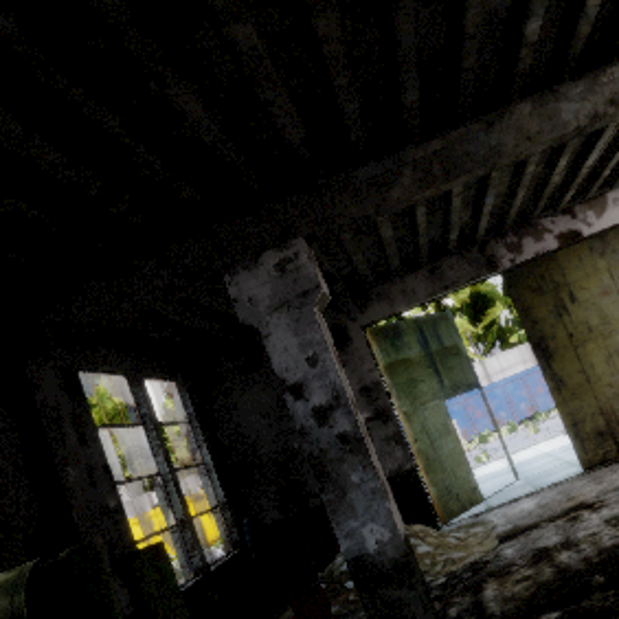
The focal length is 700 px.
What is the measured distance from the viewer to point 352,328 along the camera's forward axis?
502 inches

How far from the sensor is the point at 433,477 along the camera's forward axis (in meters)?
12.6

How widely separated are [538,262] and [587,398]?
262 cm

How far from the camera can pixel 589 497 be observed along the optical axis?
9.72 m

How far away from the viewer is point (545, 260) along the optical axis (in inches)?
494

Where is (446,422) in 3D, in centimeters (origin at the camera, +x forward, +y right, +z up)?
(1337, 275, -223)

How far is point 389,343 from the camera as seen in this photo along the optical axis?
1327cm

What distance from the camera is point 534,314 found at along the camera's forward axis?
12.5 m

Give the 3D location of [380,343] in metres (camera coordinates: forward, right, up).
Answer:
(13.12, 1.43, -0.67)

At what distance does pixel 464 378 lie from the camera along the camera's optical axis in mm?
14223

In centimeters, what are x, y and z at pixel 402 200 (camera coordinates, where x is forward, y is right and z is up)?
(669, 93, 102)

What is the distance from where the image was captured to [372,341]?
13005 millimetres

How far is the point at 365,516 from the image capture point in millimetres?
6169
